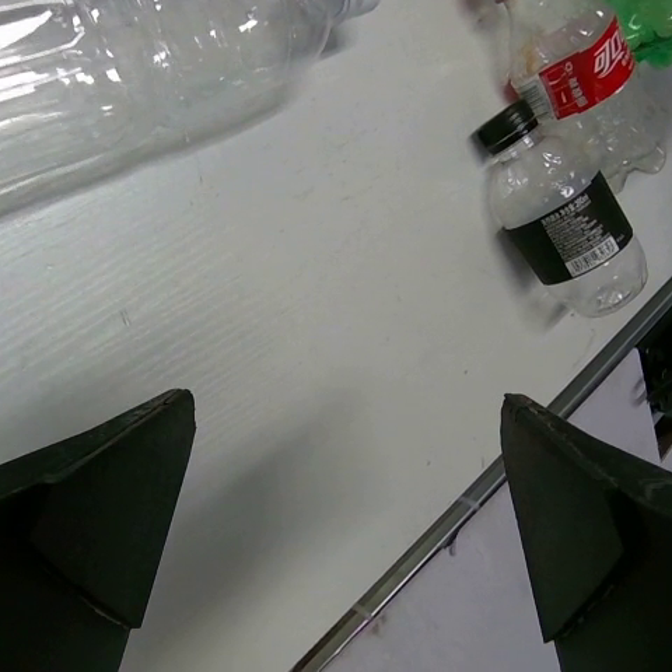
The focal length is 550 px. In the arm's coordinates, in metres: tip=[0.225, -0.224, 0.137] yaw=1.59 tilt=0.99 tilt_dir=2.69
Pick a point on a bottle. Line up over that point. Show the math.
Bottle: at (550, 196)
Where the gripper would land: (201, 367)
Error right in the picture: about 0.181 m
Error up in the picture: about 0.092 m
Picture right, in the arm's axes = (cos(yaw), sin(yaw)) = (cos(1.59), sin(1.59)) = (-0.019, 1.000)
Picture up, in the arm's axes = (-sin(yaw), cos(yaw)) = (-1.000, -0.019)
Move = error right * picture right + error up * picture up = 0.181 * (-0.019, 1.000) + 0.092 * (-1.000, -0.019) = (-0.095, 0.179) m
Target = tip + move = (0.225, -0.224) + (-0.095, 0.179) = (0.130, -0.045) m
Distance to move = sqrt((-0.095)^2 + 0.179^2) = 0.203 m
Already lined up (within 0.02 m)? 0.203 >= 0.02, so no
